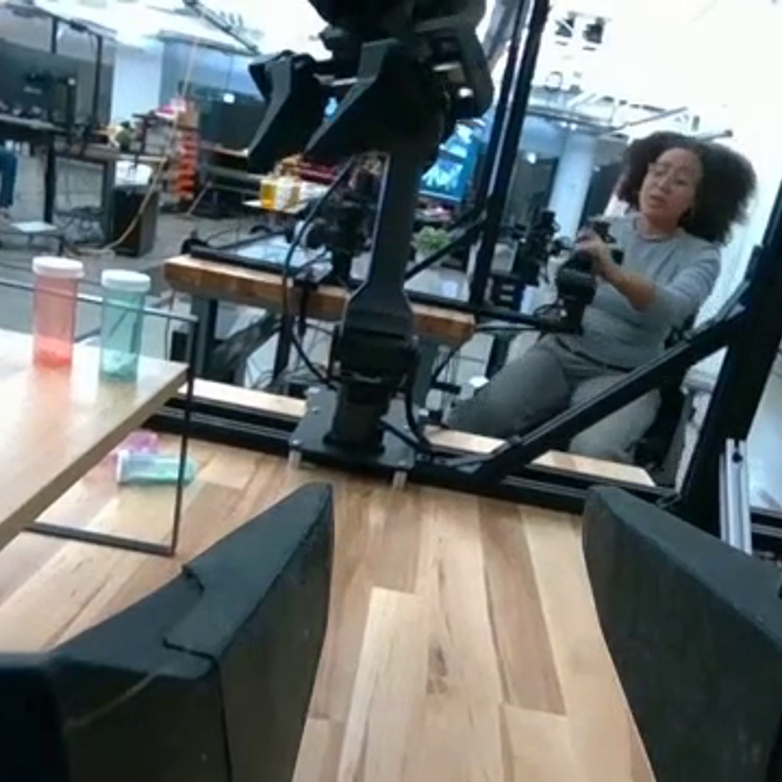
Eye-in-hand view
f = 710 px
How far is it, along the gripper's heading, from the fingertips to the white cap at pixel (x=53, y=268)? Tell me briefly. Still 29.9 centimeters.
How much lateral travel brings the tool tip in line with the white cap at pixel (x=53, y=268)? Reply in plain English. For the white cap at pixel (x=53, y=268): 21.2 centimeters to the left.
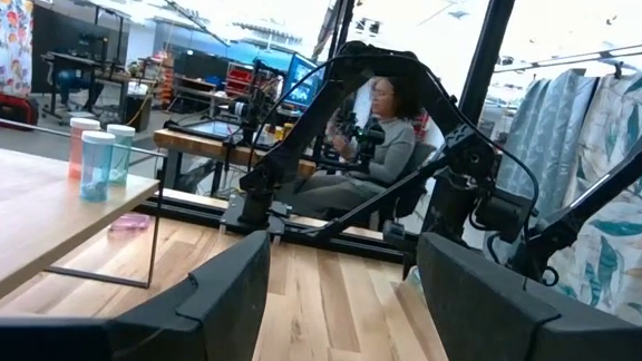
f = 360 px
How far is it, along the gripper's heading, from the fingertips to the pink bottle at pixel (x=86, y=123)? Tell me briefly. Still 27.9 centimeters.
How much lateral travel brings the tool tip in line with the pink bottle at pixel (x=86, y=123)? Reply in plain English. For the pink bottle at pixel (x=86, y=123): 25.4 centimeters to the left.
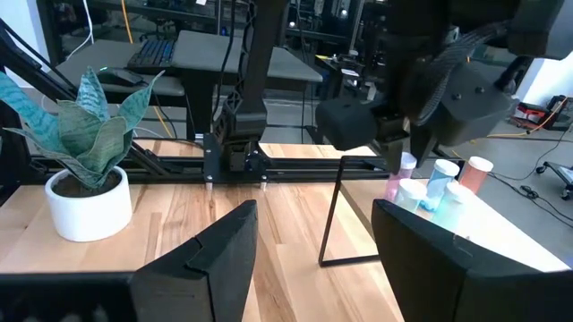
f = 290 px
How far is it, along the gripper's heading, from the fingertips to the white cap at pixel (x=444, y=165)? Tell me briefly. Still 22.7 centimeters.
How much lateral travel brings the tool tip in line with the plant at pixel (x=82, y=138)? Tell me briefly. For the plant at pixel (x=82, y=138): 26.0 centimeters to the left.
